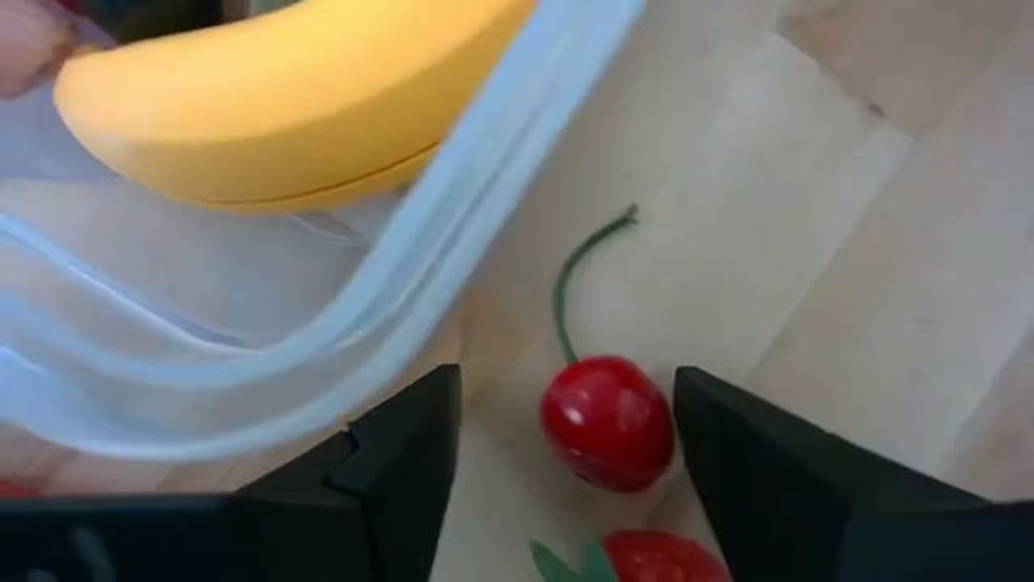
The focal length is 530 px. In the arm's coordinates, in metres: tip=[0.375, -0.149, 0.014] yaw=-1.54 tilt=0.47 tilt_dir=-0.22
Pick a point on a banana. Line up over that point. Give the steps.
Banana: pixel (281, 112)
Going straight down, the gripper lands at: (570, 388)
Error right in the image ≈ -0.055 m
Error up in the image ≈ 0.050 m
Image right, in the arm's axes = (cos(yaw), sin(yaw)) = (cos(-1.54), sin(-1.54)) = (0.031, -1.000)
Image up, in the arm's axes = (-sin(yaw), cos(yaw)) = (1.000, 0.031)
Move = error right · image right + error up · image up = -0.055 · (0.031, -1.000) + 0.050 · (1.000, 0.031) = (0.048, 0.057) m
Goal = tip + move = (0.375, -0.149) + (0.048, 0.057) = (0.423, -0.092) m
Length of the move = √(0.048² + 0.057²) = 0.075 m
Lined up before moving (within 0.02 m)? 0.075 ≥ 0.02, so no
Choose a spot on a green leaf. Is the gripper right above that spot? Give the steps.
Green leaf: pixel (593, 558)
Going straight down, the gripper lands at: (570, 388)
Error right in the image ≈ 0.005 m
Error up in the image ≈ -0.036 m
Image right, in the arm's axes = (cos(yaw), sin(yaw)) = (cos(-1.54), sin(-1.54)) = (0.031, -1.000)
Image up, in the arm's axes = (-sin(yaw), cos(yaw)) = (1.000, 0.031)
Move = error right · image right + error up · image up = 0.005 · (0.031, -1.000) + (-0.036) · (1.000, 0.031) = (-0.036, -0.006) m
Goal = tip + move = (0.375, -0.149) + (-0.036, -0.006) = (0.339, -0.155) m
Length of the move = √((-0.036)² + (-0.006)²) = 0.036 m
Lined up (within 0.02 m)? 0.036 ≥ 0.02, so no
